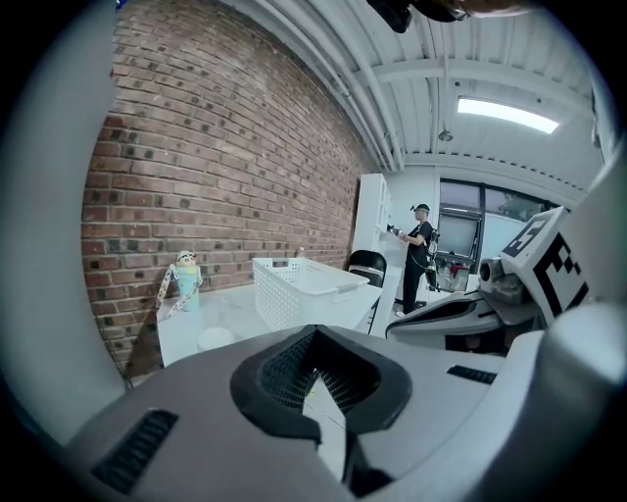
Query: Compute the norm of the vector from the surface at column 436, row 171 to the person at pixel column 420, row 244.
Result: The distance is about 1.84 meters.
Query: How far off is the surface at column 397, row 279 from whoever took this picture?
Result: Its depth is about 1.59 meters.
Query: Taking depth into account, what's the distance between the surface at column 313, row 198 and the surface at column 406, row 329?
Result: It comes to 1.15 meters.
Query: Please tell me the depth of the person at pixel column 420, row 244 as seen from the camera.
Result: That's 1.54 meters.
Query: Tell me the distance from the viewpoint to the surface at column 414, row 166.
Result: About 2.27 meters.
